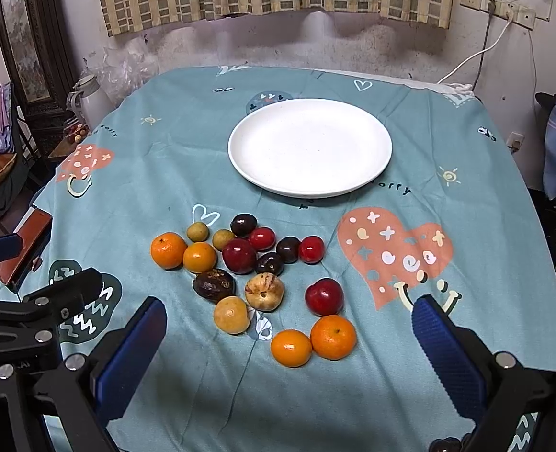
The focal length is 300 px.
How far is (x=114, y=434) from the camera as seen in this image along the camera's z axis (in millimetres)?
217

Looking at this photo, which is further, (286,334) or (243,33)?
(243,33)

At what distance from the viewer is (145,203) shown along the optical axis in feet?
1.39

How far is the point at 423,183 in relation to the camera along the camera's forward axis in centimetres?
39.1

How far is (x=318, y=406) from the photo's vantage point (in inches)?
9.38

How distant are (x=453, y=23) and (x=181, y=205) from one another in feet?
3.68

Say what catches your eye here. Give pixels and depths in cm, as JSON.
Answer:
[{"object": "plate", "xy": [309, 147], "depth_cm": 46.9}]

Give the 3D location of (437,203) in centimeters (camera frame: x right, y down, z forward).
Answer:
(22.1, -3.0, 36.6)

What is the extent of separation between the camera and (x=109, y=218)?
1.350ft

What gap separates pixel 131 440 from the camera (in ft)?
0.70

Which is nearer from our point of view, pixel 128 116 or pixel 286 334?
pixel 286 334

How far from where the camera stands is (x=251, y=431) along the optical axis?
227mm

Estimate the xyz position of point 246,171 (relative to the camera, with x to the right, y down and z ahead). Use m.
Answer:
(-0.046, -0.079, 0.421)

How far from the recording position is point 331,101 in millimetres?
509

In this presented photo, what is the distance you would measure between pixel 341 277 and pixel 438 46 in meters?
1.06

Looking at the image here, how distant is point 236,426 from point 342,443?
10.0 cm

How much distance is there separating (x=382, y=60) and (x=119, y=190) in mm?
1055

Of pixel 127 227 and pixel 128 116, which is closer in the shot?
pixel 127 227
